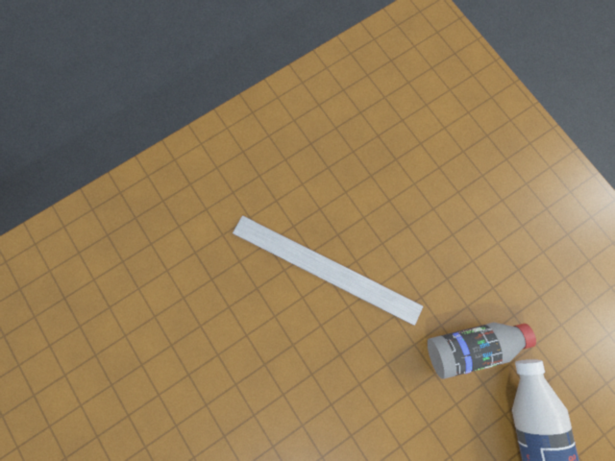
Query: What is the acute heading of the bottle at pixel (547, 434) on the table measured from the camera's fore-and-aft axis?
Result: 7 degrees
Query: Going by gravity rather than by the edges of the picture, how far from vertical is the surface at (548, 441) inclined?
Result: 68 degrees
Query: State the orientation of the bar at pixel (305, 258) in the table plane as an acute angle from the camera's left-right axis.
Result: 27 degrees
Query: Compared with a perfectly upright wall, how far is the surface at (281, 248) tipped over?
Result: 90 degrees
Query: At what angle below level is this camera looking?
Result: 78 degrees
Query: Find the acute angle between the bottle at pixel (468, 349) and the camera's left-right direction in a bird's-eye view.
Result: 14 degrees
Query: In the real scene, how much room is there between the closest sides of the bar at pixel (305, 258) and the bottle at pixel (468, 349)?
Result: 2.5 cm
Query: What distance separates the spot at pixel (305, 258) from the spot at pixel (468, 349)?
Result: 23.2 cm
